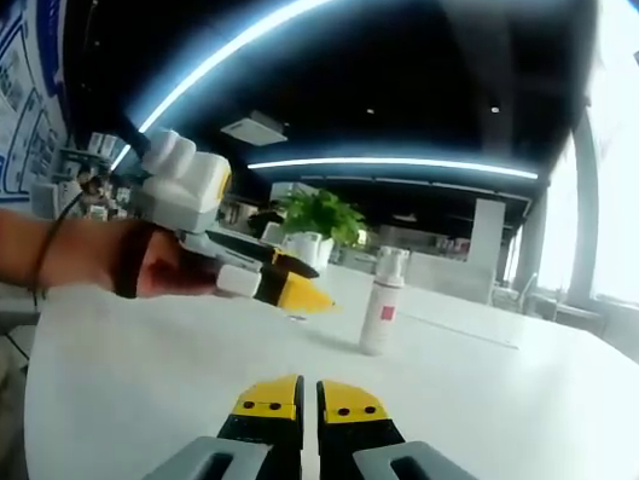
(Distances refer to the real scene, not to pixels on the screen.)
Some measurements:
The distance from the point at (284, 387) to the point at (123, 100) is 496 centimeters.
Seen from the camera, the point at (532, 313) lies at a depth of 168 centimeters.
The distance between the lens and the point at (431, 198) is 488 centimeters.
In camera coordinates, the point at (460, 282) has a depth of 103 centimeters.
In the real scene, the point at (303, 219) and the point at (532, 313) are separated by 227 centimeters, point to point.
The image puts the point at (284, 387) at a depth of 9 centimeters.
